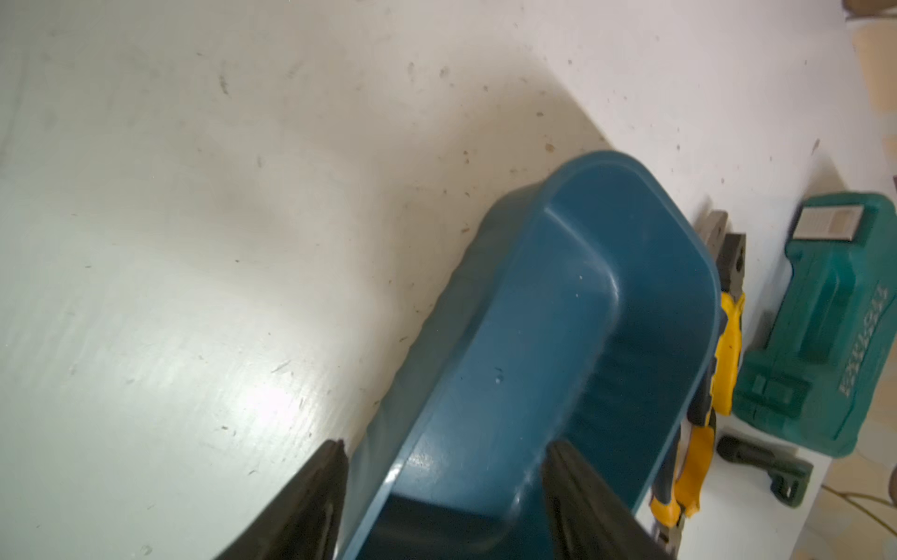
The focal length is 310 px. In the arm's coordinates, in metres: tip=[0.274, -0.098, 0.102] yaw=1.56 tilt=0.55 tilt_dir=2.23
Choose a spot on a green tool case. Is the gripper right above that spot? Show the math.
Green tool case: at (805, 388)
Spot straight below the gripper: (418, 411)
Offset right in the picture ≈ 0.391 m
Offset up in the picture ≈ -0.078 m, ignoring height (the point only appears above the landing spot because of the viewpoint)
Picture right, in the arm's axes = (cos(yaw), sin(yaw)) = (cos(1.56), sin(1.56)) = (0.011, 1.000)
Picture up, in the arm's axes = (-sin(yaw), cos(yaw)) = (-1.000, 0.011)
Move = offset right × picture right + offset up × picture up = 0.391 × (0.011, 1.000) + (-0.078) × (-1.000, 0.011) = (0.082, 0.390) m
New position = tip + move = (0.274, -0.098) + (0.082, 0.390) = (0.356, 0.292) m
Length of the move = √(0.082² + 0.390²) = 0.399 m
Lined up (within 0.02 m)? 0.399 ≥ 0.02, so no
